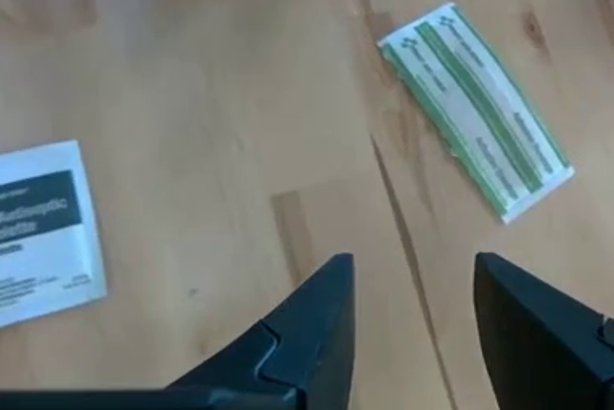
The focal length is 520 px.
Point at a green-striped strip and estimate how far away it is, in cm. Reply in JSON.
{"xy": [460, 73], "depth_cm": 21.3}
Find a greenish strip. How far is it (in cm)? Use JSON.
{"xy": [452, 134], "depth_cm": 20.9}
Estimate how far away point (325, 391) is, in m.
0.07
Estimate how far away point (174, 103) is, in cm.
19.3
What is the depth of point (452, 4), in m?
0.22
